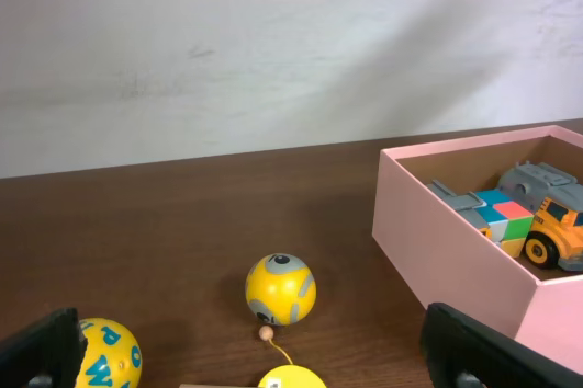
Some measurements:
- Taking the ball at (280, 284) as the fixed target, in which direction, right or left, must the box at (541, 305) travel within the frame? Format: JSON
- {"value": "left"}
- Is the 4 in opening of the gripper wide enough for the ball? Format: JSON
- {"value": true}
